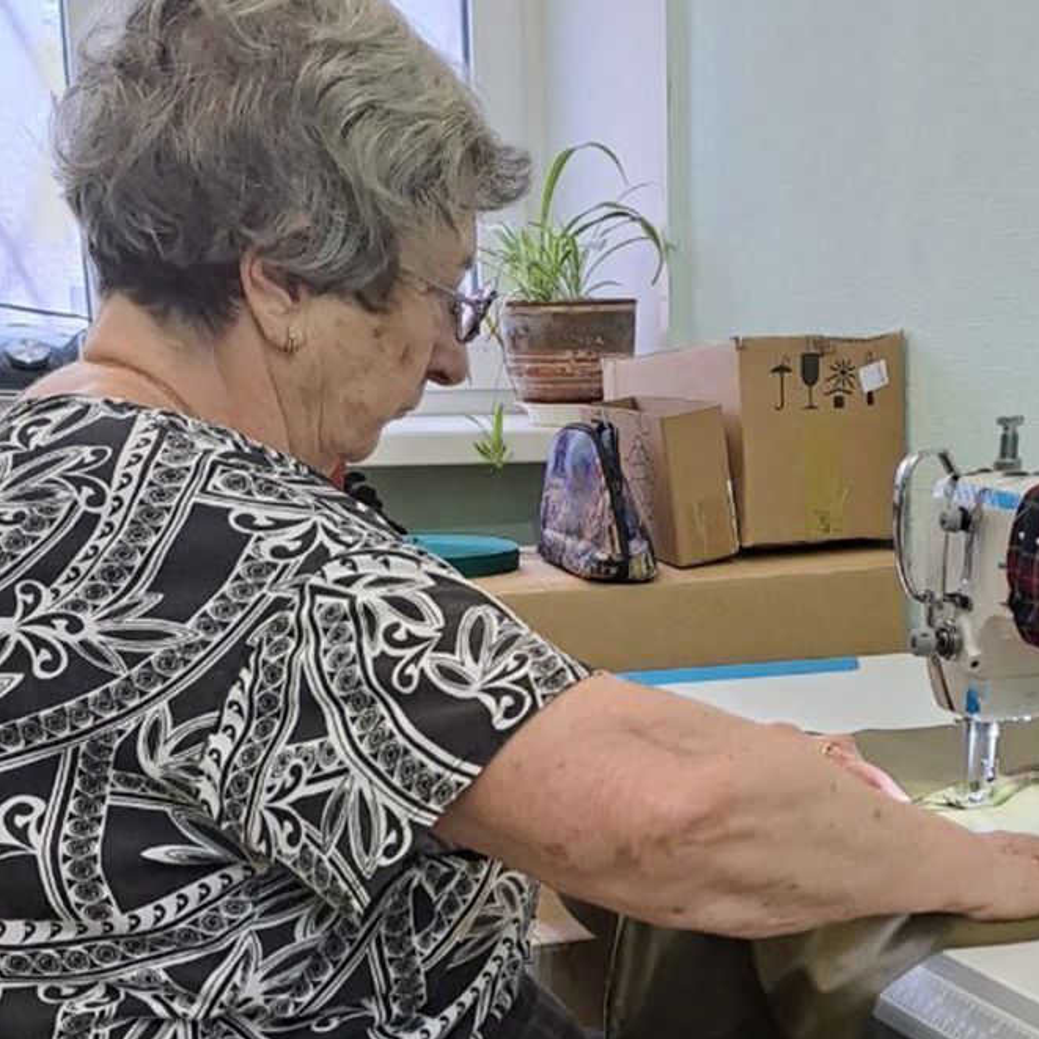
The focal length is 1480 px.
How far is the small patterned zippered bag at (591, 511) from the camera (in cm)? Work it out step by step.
Opposite edges: (566, 424), (616, 583)
Physical size: about 22.2 cm
Apparent size = sqrt((616 - 566)^2 + (583 - 424)^2) = 167 px
Distance = focal length * physical size / apparent size = 1480 * 22.2 / 167 = 196.7 cm
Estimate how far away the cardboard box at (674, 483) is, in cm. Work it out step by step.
Opposite edges: (665, 397), (665, 565)
Physical size: about 22.5 cm
Apparent size = 565 - 397 = 168 px
Distance = focal length * physical size / apparent size = 1480 * 22.5 / 168 = 198.2 cm
